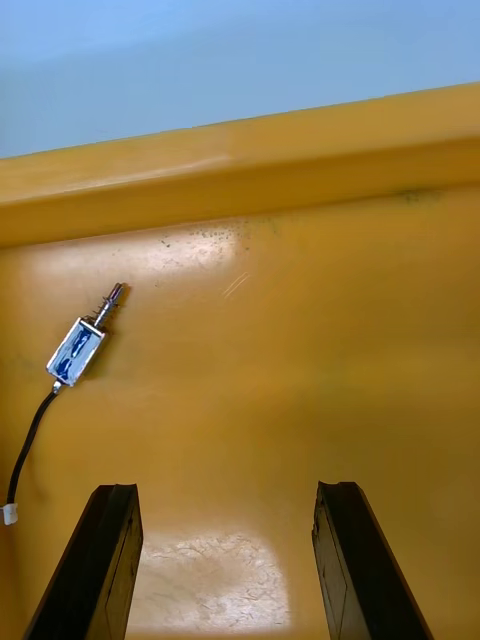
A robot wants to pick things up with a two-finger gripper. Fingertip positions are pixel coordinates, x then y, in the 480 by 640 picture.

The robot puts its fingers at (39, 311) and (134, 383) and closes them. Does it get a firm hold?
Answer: Yes

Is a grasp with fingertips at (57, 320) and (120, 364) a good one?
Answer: Yes

